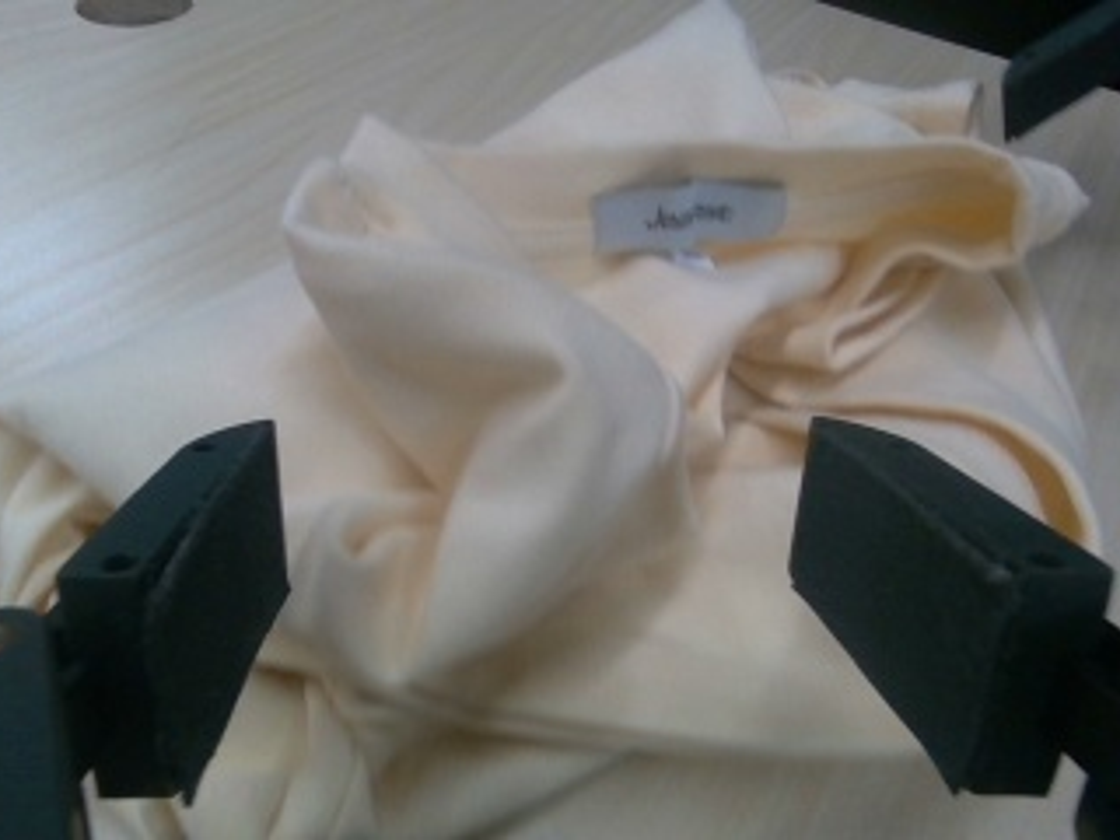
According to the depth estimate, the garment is 3.9 in from the camera.
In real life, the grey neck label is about 1.8 in long.
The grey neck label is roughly 0.6 in across.
